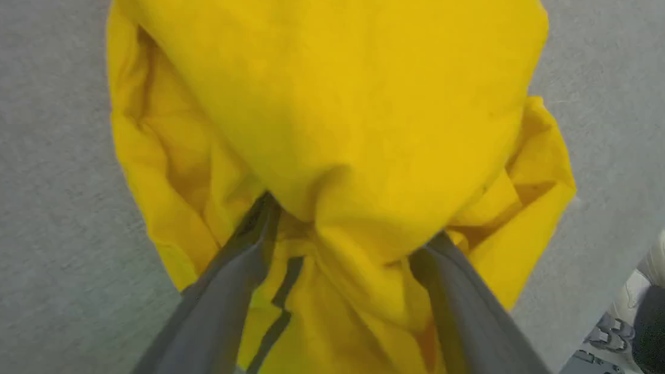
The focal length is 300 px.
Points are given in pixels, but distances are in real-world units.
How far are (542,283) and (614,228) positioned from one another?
7.0 centimetres

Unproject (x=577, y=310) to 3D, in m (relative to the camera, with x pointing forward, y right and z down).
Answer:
(0.168, 0.142, 0.072)

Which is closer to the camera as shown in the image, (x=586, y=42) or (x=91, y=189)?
(x=91, y=189)

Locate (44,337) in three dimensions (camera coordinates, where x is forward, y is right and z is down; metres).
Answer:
(0.100, -0.104, 0.055)

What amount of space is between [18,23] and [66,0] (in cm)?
2.1

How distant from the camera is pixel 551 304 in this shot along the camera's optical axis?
0.163 meters

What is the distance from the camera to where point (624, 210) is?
18.6cm

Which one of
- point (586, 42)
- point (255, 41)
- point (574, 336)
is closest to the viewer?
point (255, 41)

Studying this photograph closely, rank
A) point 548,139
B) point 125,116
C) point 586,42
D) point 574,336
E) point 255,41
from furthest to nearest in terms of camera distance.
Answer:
point 586,42 > point 574,336 > point 548,139 > point 125,116 > point 255,41

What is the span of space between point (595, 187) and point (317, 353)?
0.195 metres

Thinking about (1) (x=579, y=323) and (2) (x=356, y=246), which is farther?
(1) (x=579, y=323)

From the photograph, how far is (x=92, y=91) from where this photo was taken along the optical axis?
0.110m

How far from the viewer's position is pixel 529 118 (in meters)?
0.142

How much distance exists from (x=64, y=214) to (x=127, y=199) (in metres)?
0.022

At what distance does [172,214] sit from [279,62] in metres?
0.066

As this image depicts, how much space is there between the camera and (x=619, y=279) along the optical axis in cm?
17.8

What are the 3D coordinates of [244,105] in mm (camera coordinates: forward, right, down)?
(81, -25, -23)

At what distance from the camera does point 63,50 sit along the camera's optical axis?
0.109 metres

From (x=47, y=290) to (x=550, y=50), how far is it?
0.284 metres

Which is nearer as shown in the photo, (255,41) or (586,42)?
(255,41)

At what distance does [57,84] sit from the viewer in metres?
0.108

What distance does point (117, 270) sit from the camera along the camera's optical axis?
108 millimetres

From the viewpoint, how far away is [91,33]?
11.3 cm
